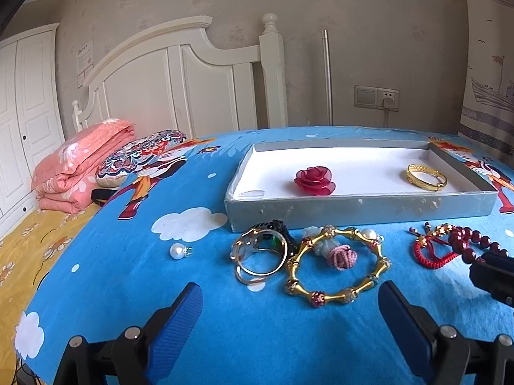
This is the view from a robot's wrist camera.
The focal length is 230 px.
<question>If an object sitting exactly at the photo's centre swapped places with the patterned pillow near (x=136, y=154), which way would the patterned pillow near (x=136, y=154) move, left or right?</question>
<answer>right</answer>
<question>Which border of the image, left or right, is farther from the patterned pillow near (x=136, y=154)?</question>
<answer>right</answer>
